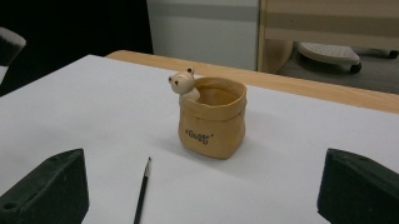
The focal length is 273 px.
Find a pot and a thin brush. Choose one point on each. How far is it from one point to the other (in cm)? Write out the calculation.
Pot: pixel (211, 116), depth ≈ 29.3 cm
Thin brush: pixel (137, 213), depth ≈ 27.9 cm
Offset across the image ≈ 12.7 cm
Depth offset = 29.3 - 27.9 = 1.4 cm
Straight-line distance = sqrt(offset across the image^2 + depth offset^2) = sqrt(12.7^2 + 1.4^2) = 12.8 cm
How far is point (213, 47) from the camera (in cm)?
165.0
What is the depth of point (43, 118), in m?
0.467
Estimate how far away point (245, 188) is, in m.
0.292
